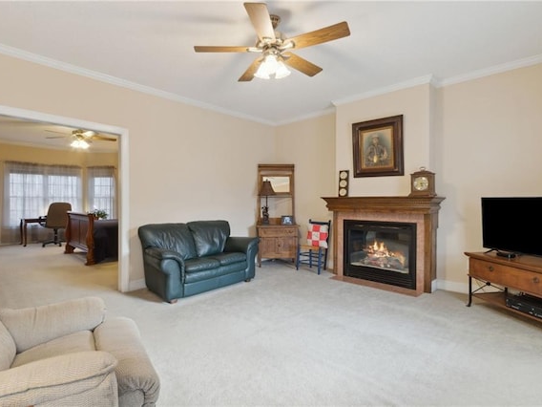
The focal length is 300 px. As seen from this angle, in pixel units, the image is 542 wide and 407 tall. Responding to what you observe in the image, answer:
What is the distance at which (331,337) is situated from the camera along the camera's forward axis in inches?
105

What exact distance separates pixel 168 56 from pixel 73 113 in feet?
4.50

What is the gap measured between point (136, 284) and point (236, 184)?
2.36 metres

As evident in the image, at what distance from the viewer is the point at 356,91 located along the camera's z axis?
440 centimetres

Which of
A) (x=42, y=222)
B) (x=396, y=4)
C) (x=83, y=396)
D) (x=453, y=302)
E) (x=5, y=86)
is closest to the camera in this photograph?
(x=83, y=396)

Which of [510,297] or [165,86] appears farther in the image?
[165,86]

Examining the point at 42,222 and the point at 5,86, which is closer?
the point at 5,86

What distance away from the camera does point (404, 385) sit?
2.00 m

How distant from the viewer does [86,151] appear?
349 inches

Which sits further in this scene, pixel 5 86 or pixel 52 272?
pixel 52 272

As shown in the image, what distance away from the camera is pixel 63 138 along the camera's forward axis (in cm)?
719

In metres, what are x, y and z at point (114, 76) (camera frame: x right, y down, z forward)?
(-2.03, -1.63, 3.75)

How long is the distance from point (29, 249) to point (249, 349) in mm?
7332

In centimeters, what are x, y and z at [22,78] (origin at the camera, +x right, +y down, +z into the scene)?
(-272, -136, 313)

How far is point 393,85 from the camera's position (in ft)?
13.7

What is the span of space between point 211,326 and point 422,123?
143 inches

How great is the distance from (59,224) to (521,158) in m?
9.60

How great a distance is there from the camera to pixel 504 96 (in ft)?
12.1

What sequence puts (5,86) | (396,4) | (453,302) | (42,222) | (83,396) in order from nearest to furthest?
(83,396) → (396,4) → (5,86) → (453,302) → (42,222)

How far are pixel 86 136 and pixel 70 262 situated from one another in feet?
8.80

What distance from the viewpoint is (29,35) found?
279cm

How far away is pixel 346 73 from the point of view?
12.3 feet

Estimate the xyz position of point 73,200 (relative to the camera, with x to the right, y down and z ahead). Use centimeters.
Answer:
(-594, -10, 869)
